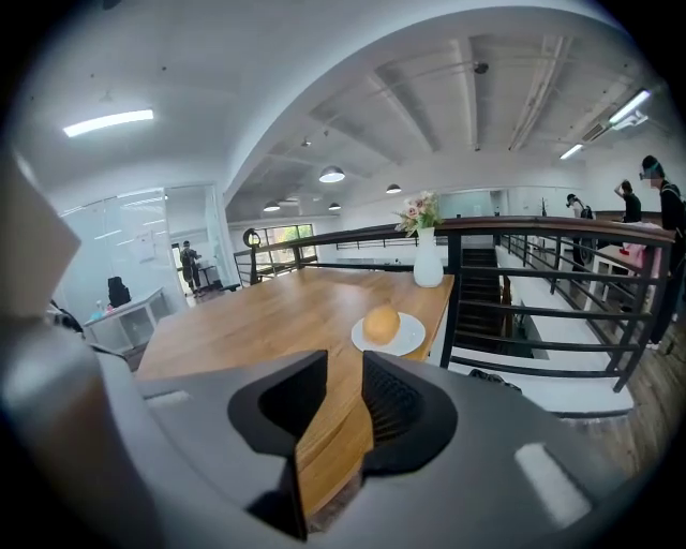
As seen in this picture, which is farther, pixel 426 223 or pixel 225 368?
pixel 426 223

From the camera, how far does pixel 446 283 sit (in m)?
0.53

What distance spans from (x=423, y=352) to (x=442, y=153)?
606.4 cm

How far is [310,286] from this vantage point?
759 millimetres

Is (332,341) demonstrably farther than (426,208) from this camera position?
No

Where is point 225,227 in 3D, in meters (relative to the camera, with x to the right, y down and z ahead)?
(-2.257, -0.859, 2.622)

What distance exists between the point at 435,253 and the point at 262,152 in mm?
2211

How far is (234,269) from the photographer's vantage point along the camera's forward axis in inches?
110.40

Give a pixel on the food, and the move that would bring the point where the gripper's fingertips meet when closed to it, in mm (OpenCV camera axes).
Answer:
(382, 323), offset (79, 42, 186)

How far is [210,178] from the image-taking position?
223.7 centimetres

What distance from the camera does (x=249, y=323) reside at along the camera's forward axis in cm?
47.0

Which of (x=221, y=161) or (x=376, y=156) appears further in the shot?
(x=376, y=156)

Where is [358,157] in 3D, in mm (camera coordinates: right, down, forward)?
(448, -3595, 4378)

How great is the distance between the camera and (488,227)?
52.8 centimetres

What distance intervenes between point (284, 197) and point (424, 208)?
6.06 m

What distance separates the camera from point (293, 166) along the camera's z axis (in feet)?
14.12

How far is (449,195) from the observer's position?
13.653ft

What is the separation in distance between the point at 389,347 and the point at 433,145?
5949 millimetres
